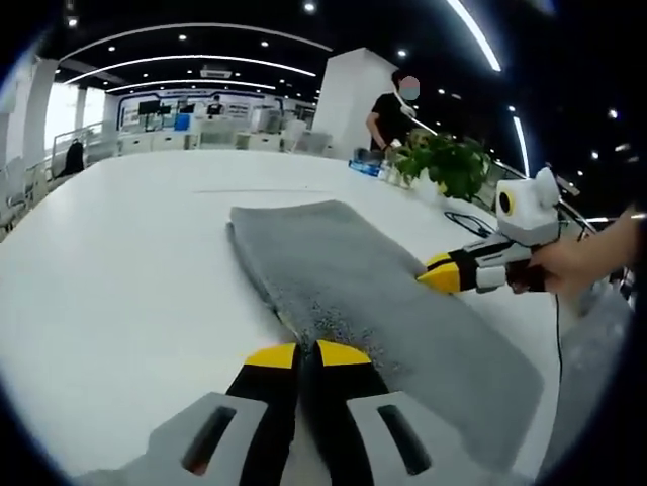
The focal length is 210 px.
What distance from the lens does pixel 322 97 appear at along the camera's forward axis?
3.201 m

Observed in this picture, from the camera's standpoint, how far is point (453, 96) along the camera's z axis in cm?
269.5

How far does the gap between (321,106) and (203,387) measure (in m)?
4.065

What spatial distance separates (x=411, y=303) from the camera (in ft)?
0.543

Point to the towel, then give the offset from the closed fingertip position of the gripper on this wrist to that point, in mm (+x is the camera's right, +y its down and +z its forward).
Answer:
(364, 289), offset (42, -16, 44)

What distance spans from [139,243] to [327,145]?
9.519 ft

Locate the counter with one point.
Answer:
(111, 263)

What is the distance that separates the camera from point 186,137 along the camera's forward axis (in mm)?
1923

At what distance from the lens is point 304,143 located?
257.2cm

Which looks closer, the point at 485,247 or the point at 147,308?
the point at 147,308

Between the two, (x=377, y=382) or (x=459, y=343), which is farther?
(x=459, y=343)

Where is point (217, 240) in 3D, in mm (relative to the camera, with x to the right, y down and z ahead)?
(-104, -7, 214)

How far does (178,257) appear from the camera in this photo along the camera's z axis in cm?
17.3

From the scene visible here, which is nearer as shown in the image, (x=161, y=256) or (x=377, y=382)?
(x=377, y=382)

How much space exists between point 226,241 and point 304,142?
2.709 m

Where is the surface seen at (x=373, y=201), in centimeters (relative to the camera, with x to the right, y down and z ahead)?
(13.6, -10.4, 48.2)

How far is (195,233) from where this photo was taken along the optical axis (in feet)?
0.705

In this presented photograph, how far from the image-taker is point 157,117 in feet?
11.381

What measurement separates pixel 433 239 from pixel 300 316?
332mm

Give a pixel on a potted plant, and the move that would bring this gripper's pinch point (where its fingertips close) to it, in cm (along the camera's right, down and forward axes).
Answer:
(445, 167), offset (43.9, -31.6, 46.5)

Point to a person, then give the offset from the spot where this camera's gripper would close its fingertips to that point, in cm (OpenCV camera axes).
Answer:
(389, 111), offset (57.7, -109.0, 122.3)
